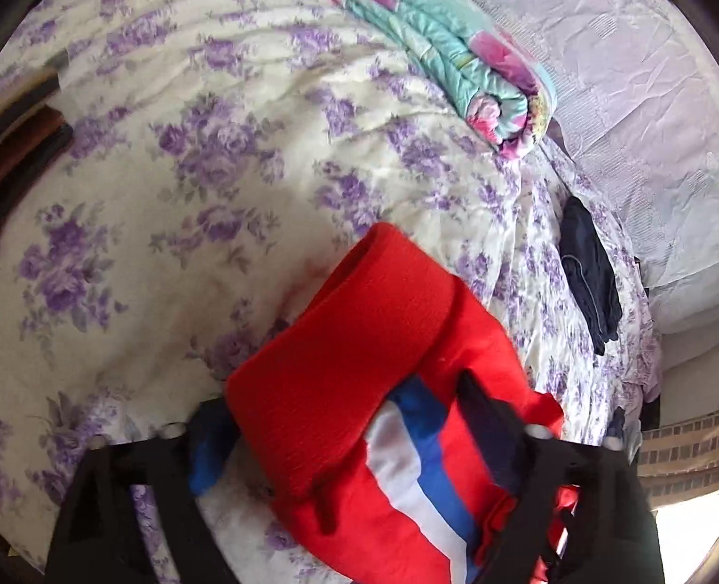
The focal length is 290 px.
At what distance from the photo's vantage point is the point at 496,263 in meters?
0.23

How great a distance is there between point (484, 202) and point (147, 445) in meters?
0.29

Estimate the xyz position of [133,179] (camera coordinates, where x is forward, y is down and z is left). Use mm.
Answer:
(94, -52, 103)

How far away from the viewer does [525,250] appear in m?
0.30

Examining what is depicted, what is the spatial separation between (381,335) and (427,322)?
0.054 ft

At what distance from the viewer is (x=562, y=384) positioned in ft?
0.95

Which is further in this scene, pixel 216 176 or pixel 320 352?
pixel 216 176

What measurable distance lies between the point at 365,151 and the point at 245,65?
4.24 inches

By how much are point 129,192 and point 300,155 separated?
9.4 cm

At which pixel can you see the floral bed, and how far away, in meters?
[169, 224], 0.102 meters

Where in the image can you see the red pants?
(339, 389)

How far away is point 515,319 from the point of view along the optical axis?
0.811 feet

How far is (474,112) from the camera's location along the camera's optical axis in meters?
0.28

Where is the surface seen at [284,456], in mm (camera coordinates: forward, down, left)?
(73, 49, 22)

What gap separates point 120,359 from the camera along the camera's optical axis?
0.08 meters

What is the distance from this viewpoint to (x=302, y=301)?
0.422ft

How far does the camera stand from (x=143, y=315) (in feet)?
0.29

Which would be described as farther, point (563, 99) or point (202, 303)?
point (563, 99)

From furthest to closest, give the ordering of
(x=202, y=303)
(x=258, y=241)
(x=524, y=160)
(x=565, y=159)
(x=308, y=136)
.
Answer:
(x=565, y=159), (x=524, y=160), (x=308, y=136), (x=258, y=241), (x=202, y=303)
